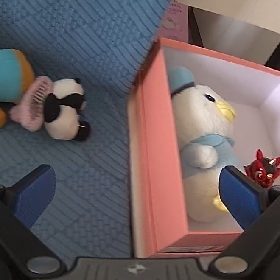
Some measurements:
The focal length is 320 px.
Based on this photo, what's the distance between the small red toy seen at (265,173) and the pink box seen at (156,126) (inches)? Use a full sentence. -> The distance from the small red toy seen at (265,173) to the pink box seen at (156,126) is 8.0 inches.
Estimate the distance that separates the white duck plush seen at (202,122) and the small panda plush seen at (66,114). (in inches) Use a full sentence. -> The Euclidean distance from the white duck plush seen at (202,122) to the small panda plush seen at (66,114) measures 8.3 inches.
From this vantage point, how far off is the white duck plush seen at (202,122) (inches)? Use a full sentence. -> Along the camera's viewing axis, the white duck plush seen at (202,122) is 19.3 inches out.
